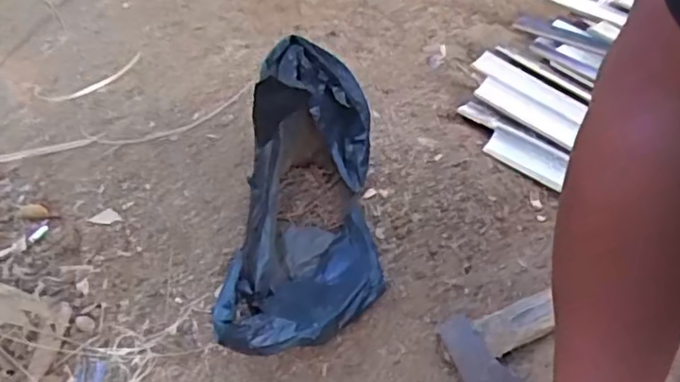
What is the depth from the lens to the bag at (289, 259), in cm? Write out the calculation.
Edges: (318, 45), (260, 355)
Actual size parallel to the image plane ≈ 29.5 cm
Size in the image = √((318 - 260)² + (355 - 45)²) = 315 px
Focal length ≈ 630 px
Distance = focal length · actual size / size in the image = 630 · 29.5 / 315 = 59.0 cm
